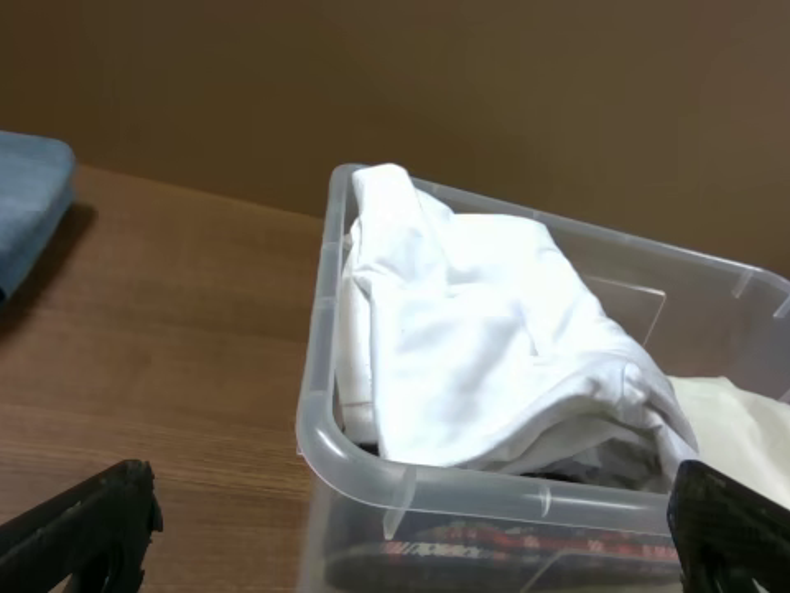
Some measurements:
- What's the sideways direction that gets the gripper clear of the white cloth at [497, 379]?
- left
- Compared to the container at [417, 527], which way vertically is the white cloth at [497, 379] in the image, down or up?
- up
